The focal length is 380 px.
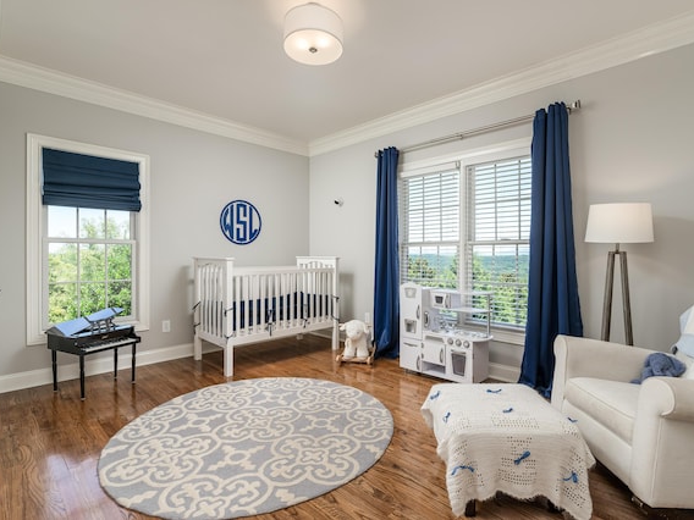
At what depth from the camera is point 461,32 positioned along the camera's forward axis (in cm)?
249

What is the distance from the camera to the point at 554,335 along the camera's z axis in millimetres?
2834

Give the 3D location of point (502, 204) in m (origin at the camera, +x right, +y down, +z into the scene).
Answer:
(1.37, -0.49, 3.26)

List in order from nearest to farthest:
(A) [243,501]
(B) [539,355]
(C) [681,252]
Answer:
1. (A) [243,501]
2. (C) [681,252]
3. (B) [539,355]

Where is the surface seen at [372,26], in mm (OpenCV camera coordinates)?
(163, -1506, 2419)

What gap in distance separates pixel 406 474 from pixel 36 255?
10.7 ft

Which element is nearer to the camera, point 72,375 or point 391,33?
point 391,33

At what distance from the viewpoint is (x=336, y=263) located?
423cm

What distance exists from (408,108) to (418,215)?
1.08m

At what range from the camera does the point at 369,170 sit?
14.2 feet

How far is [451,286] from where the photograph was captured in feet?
12.0

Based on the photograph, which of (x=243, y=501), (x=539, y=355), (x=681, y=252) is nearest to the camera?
(x=243, y=501)

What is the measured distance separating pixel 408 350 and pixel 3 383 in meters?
3.25

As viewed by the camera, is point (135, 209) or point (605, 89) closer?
point (605, 89)

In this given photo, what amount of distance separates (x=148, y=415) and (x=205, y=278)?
1498 millimetres

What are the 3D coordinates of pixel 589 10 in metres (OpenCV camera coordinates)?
(1.47, -1.51, 2.25)

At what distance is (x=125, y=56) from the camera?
9.31 feet

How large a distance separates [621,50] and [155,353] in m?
4.63

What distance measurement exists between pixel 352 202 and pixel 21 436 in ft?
11.4

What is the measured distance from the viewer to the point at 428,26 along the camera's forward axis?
242 cm

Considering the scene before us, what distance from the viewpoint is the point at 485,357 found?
3.17 meters

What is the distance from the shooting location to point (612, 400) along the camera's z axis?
1.70 metres

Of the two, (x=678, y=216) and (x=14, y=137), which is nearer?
(x=678, y=216)
